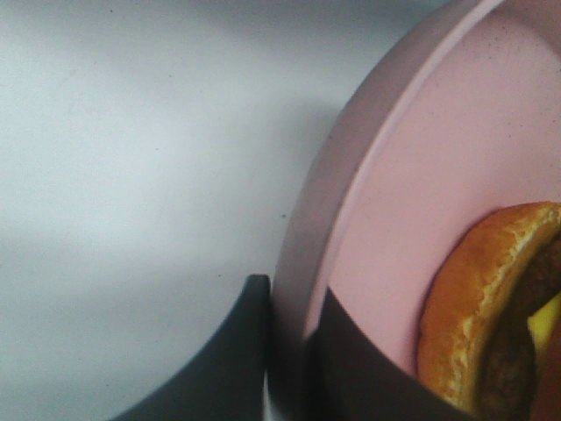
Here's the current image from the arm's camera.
the point at (465, 150)/the point at (211, 195) farther from lens:
point at (211, 195)
range to the point at (17, 289) (cm):
18
the point at (379, 303)-to-point at (257, 82) depth gap (cm):
10
estimated depth of the point at (174, 303) (cm):
22
depth of the point at (462, 329) (cm):
14
distance from the point at (174, 303) to the point at (17, 289) (cm):
7
